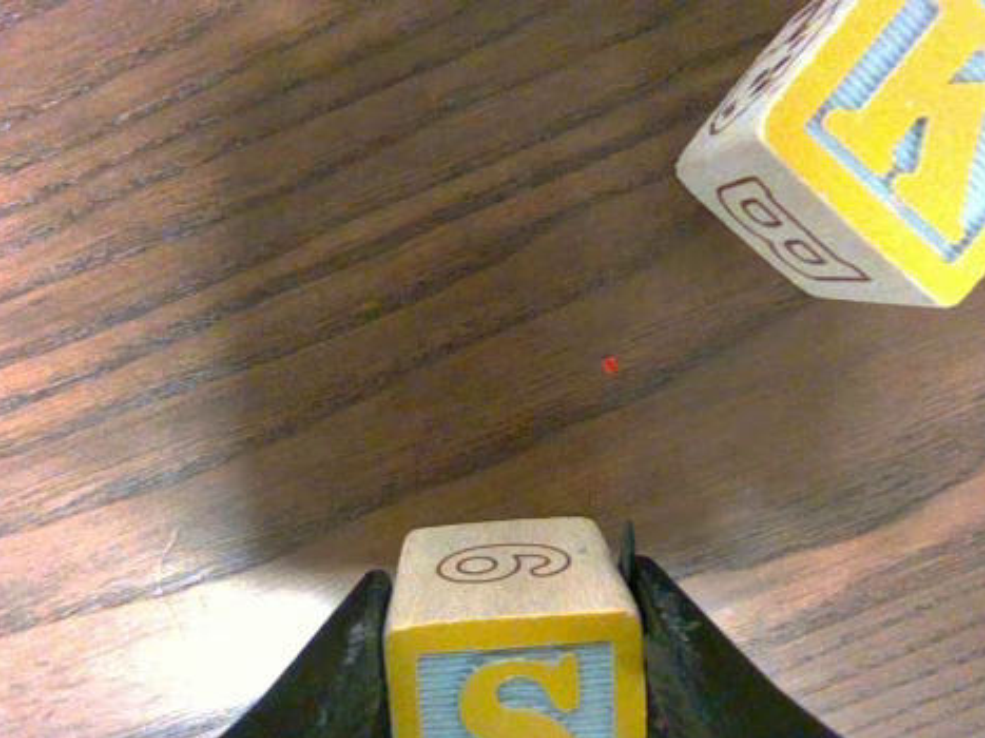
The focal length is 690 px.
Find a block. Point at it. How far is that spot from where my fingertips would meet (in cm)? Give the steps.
Where the fingertips would meet: at (491, 627), depth ≈ 9.5 cm
Block: at (515, 663), depth ≈ 8.0 cm
Ahead = object depth - fingertip depth = 8.0 - 9.5 = -1.5 cm
Right of the fingertips ≈ 0.3 cm
Down from the fingertips ≈ -0.1 cm
Straight-line distance = sqrt(ahead^2 + right^2 + down^2) = sqrt((-1.5)^2 + 0.3^2 + (-0.1)^2) = 1.5 cm
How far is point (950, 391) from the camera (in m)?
0.106
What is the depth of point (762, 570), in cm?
10.9
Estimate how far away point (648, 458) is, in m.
0.106
